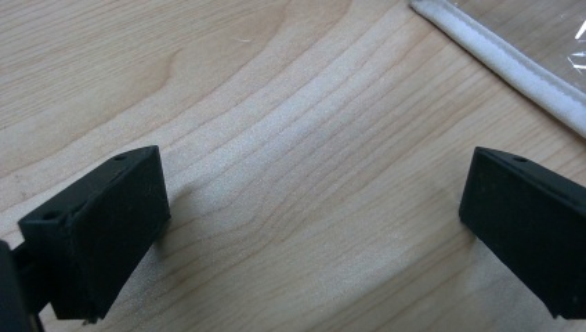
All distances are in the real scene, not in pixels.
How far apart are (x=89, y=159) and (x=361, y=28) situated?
114mm

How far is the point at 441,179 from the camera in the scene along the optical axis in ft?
0.327

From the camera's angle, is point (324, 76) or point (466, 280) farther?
point (324, 76)

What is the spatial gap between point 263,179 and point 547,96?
0.344 feet

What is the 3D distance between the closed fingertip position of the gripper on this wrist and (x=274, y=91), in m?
0.034

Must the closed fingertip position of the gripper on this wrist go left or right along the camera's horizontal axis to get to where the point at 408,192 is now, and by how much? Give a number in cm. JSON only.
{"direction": "right", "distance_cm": 2.8}

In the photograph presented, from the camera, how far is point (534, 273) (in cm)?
6.1

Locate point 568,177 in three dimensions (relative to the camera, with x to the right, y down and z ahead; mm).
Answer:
(91, 4, 99)

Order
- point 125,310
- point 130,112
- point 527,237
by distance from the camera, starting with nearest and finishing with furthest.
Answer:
point 527,237, point 125,310, point 130,112

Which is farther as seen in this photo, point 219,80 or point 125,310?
point 219,80

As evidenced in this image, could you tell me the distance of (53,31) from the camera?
121mm

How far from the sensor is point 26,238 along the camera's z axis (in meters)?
0.051

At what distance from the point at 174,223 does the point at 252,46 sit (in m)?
0.074

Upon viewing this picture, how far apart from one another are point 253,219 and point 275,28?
0.260 feet

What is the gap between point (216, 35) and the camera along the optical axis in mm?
121

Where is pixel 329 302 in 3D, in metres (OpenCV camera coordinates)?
(0.010, 0.039, 0.085)

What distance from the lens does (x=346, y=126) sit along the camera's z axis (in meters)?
0.107

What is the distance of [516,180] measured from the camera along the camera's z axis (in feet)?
0.212

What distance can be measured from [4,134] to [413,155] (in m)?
0.141

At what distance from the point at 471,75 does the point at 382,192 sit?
0.063 metres

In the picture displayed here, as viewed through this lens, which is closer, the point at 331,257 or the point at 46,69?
the point at 331,257

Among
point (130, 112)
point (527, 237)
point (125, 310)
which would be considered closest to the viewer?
point (527, 237)

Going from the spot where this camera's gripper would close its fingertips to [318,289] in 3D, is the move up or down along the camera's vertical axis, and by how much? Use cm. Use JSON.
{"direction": "down", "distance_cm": 3.4}

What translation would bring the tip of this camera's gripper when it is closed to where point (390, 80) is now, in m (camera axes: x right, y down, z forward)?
(0.027, -0.035, 0.003)

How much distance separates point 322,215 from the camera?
0.311ft

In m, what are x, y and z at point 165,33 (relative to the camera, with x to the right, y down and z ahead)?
(-0.052, -0.054, 0.121)

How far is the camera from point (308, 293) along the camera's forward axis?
0.086 m
